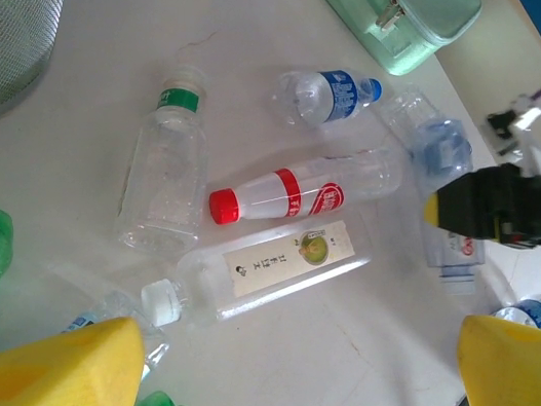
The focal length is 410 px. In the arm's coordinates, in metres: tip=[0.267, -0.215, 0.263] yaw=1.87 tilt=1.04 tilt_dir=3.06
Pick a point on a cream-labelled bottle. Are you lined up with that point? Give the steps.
Cream-labelled bottle: at (273, 263)
Where the gripper would land, going straight down: (113, 377)
Error right in the image ≈ 0.093 m
Error up in the image ≈ 0.081 m
Image right, in the arm's axes = (cos(yaw), sin(yaw)) = (cos(1.87), sin(1.87)) = (-0.295, 0.956)
Image up, in the arm's axes = (-sin(yaw), cos(yaw)) = (-0.956, -0.295)
Move = error right · image right + error up · image up = 0.093 · (-0.295, 0.956) + 0.081 · (-0.956, -0.295) = (-0.105, 0.065) m
Target = tip + move = (0.267, -0.215) + (-0.105, 0.065) = (0.162, -0.150) m
Distance to move = √((-0.105)² + 0.065²) = 0.123 m
Lined up (within 0.02 m)? 0.123 ≥ 0.02, so no
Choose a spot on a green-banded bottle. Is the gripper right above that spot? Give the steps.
Green-banded bottle: at (164, 183)
Where the gripper would land, going straight down: (113, 377)
Error right in the image ≈ 0.005 m
Error up in the image ≈ 0.135 m
Image right, in the arm's axes = (cos(yaw), sin(yaw)) = (cos(1.87), sin(1.87)) = (-0.295, 0.956)
Image up, in the arm's axes = (-sin(yaw), cos(yaw)) = (-0.956, -0.295)
Move = error right · image right + error up · image up = 0.005 · (-0.295, 0.956) + 0.135 · (-0.956, -0.295) = (-0.131, -0.035) m
Target = tip + move = (0.267, -0.215) + (-0.131, -0.035) = (0.136, -0.250) m
Distance to move = √((-0.131)² + (-0.035)²) = 0.136 m
Lined up (within 0.02 m)? 0.136 ≥ 0.02, so no
